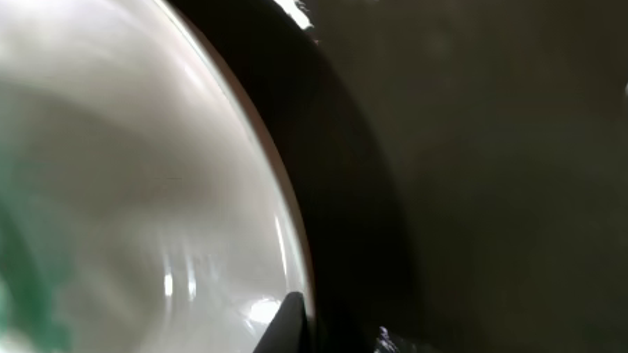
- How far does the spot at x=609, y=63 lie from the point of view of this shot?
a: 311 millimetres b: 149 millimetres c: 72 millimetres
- c
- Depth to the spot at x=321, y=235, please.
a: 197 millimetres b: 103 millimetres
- b
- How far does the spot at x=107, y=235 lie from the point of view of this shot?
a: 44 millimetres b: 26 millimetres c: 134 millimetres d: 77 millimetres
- c
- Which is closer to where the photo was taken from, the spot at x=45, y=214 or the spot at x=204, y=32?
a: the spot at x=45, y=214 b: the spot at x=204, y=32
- b
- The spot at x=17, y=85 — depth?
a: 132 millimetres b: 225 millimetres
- a
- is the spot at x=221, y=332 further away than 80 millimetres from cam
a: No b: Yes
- b
